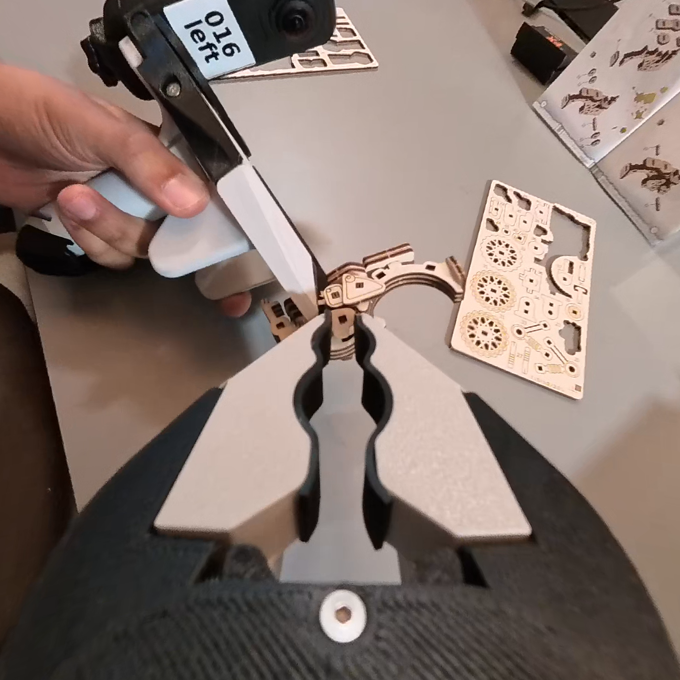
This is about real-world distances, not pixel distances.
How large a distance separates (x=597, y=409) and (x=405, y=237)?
17.0 centimetres

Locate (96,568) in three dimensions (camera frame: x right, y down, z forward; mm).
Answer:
(-37, 35, 58)

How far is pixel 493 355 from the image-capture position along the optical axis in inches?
9.60

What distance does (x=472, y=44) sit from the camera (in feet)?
1.33

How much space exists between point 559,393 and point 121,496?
25.0 centimetres

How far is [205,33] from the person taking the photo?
0.20 m

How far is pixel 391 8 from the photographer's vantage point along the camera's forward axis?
409mm

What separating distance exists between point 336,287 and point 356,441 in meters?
0.09

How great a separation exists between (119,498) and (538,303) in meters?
0.28

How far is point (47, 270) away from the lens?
197 millimetres

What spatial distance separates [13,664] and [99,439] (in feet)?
0.53

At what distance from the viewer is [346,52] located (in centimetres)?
35.7

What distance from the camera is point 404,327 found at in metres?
0.24

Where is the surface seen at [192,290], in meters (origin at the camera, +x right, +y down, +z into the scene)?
(-0.087, -0.029, 0.232)

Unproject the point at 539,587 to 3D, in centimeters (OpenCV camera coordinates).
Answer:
(3.0, 3.7, 5.5)

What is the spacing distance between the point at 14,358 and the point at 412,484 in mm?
238

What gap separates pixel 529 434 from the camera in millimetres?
227

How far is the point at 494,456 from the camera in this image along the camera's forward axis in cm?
7.6
